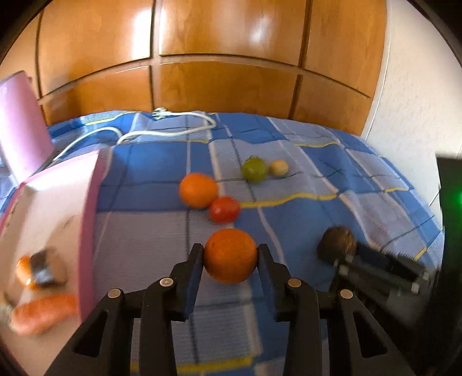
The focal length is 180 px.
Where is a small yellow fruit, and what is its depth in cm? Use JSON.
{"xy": [279, 167], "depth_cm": 23.8}
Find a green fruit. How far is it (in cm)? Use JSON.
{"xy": [254, 167], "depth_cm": 22.0}
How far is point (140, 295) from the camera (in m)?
0.070
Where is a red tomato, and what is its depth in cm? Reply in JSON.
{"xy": [223, 210], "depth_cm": 16.7}
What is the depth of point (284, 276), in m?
0.083
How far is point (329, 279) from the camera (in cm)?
13.4
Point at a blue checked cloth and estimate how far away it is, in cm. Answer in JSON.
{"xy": [337, 182], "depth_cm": 24.2}
